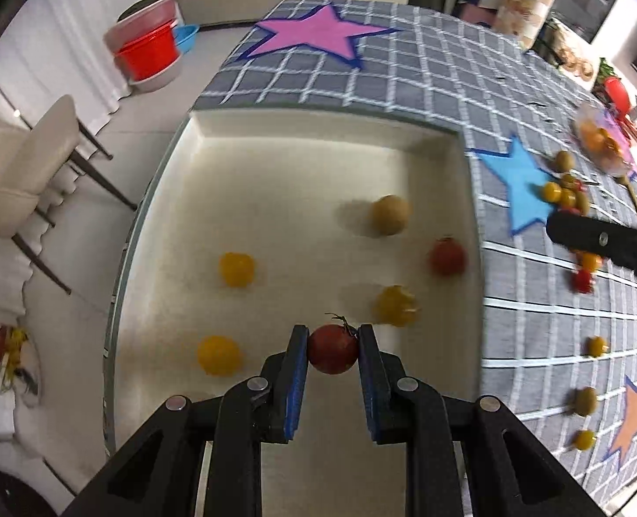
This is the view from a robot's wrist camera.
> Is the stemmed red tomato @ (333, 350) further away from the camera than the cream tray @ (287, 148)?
No.
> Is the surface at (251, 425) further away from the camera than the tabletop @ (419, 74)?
No.
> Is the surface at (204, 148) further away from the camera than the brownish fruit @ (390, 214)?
Yes.
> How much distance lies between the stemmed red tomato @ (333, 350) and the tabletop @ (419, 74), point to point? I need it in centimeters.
29.8 cm.
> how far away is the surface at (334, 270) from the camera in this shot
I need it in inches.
6.5 in.
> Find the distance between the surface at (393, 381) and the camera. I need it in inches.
3.0 in.
